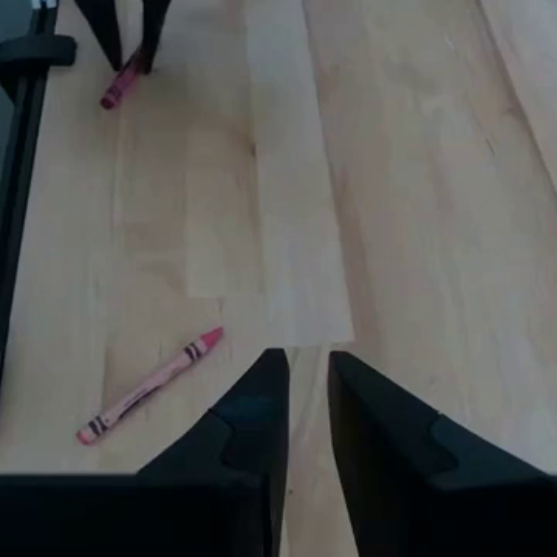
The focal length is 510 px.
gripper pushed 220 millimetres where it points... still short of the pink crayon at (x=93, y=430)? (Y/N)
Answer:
N
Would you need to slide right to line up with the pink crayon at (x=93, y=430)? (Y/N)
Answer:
N
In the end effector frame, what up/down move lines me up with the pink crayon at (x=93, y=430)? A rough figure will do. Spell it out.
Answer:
One hundred seven millimetres down
